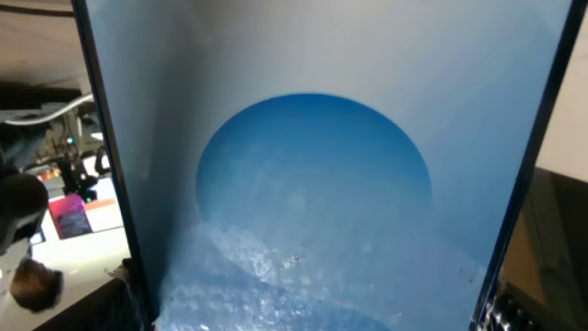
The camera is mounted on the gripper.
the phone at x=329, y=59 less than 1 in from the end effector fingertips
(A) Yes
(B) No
B
